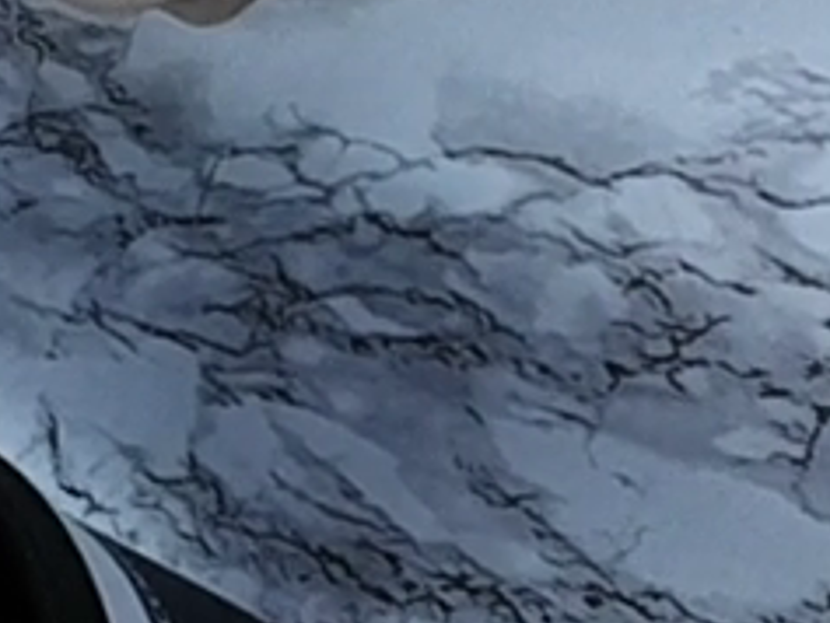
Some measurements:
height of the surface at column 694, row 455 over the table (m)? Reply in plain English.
It's 0.000 meters up.
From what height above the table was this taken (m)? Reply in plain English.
It's 0.224 meters up.
